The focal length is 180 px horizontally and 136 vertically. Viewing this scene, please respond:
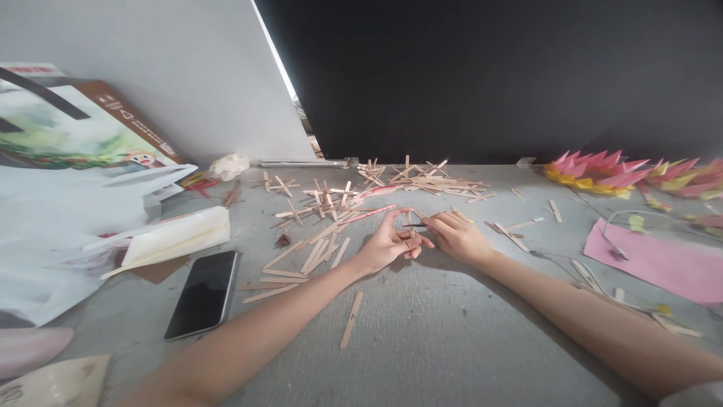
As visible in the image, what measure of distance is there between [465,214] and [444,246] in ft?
0.536

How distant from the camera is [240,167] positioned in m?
0.650

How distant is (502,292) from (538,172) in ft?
1.681

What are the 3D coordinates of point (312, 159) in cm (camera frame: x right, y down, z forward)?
(-16.0, -19.8, 62.5)

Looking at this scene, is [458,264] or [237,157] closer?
[458,264]

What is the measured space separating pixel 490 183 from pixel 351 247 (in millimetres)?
462

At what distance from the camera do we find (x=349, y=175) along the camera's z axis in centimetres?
60.4

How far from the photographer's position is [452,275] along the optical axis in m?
0.317

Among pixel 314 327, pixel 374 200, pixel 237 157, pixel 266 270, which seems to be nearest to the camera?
pixel 314 327

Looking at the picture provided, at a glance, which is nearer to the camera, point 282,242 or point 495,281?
point 495,281

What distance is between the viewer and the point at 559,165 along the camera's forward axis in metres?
0.450

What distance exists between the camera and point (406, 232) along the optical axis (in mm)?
336

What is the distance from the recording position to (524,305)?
270 millimetres

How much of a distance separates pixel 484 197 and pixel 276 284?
0.544 metres

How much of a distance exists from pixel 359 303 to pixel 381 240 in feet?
0.470

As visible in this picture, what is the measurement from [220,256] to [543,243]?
793mm

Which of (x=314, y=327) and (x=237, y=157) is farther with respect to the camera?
(x=237, y=157)

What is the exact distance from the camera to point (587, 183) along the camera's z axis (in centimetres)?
42.2

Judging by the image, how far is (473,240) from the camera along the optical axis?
28.5cm

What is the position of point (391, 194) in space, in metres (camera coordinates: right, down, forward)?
(0.087, -0.035, 0.501)

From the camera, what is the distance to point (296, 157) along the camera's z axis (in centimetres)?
63.5

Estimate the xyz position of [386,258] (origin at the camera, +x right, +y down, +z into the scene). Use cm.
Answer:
(4.2, 12.3, 29.9)

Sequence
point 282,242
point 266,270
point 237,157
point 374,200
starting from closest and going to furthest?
point 266,270
point 282,242
point 374,200
point 237,157
